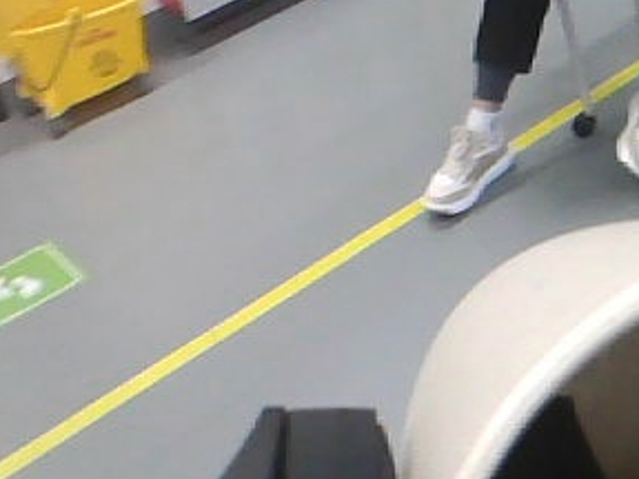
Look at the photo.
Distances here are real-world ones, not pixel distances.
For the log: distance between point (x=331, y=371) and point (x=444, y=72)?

It's about 4.0 ft.

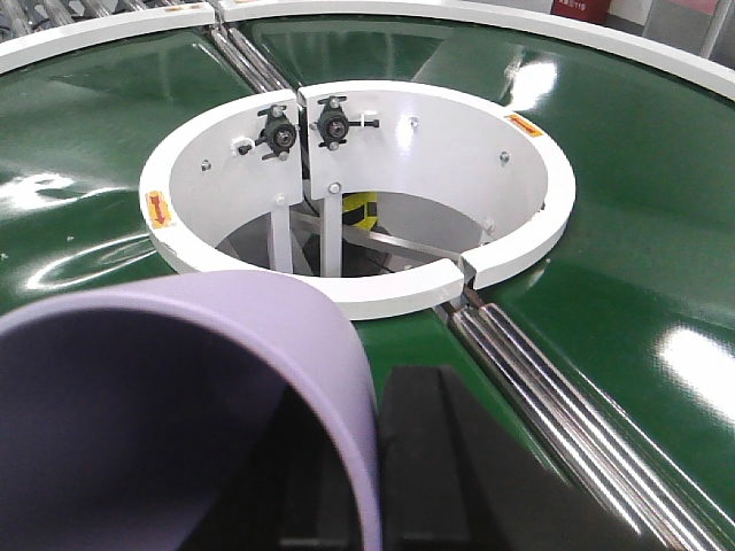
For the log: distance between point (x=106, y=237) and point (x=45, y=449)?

It's about 2.3 ft.

